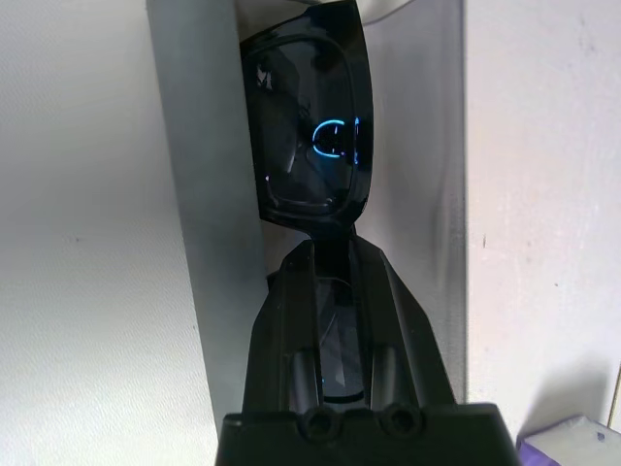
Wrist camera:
(1) In this image, is the black sunglasses located at (311, 125) over 0.056 metres away from the camera? Reply YES or NO.
Solution: YES
(2) I'm wondering how far the black sunglasses located at (311, 125) is from the spot at pixel (154, 157). Report lengths in metres. Reply in plain English.
Solution: Best guess: 0.057 metres.
(3) For this image, is the spot at pixel (154, 157) less than 0.2 metres away from the camera? Reply YES or NO.
Solution: YES
